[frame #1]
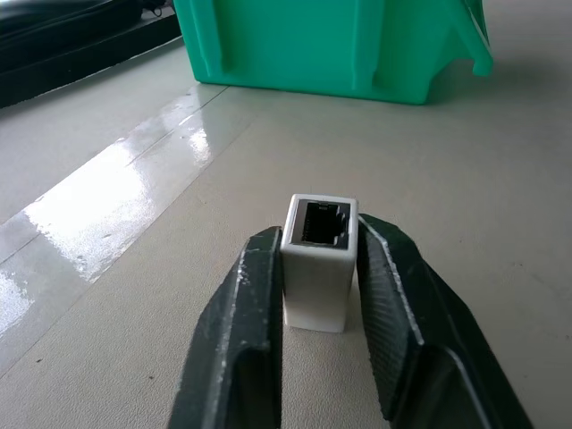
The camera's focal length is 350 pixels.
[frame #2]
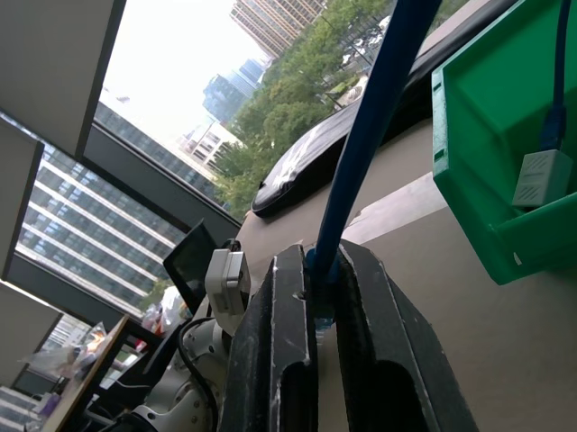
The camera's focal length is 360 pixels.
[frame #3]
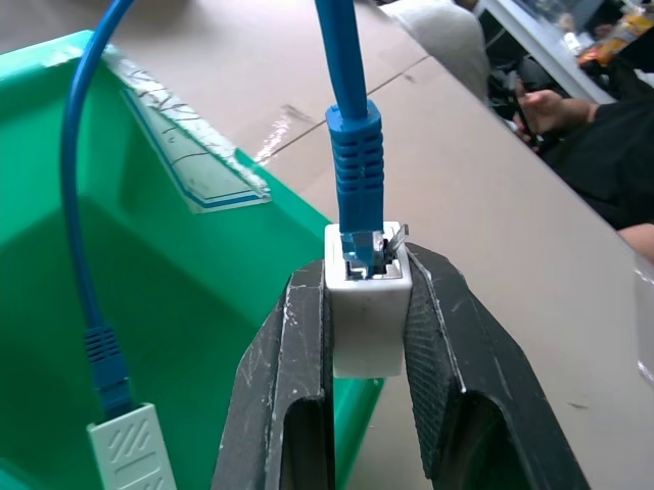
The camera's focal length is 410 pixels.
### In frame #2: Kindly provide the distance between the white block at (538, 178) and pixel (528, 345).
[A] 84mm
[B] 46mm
A

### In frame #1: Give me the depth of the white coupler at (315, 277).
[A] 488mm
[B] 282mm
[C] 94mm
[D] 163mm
C

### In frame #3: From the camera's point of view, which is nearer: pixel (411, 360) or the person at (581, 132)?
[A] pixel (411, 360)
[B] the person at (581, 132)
A

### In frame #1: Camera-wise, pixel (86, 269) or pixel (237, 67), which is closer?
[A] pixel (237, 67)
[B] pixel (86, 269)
B

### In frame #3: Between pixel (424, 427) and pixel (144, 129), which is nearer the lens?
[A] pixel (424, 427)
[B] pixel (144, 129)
A

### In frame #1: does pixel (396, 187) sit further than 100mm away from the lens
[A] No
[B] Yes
B

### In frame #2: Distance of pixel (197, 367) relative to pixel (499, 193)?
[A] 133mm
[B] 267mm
B

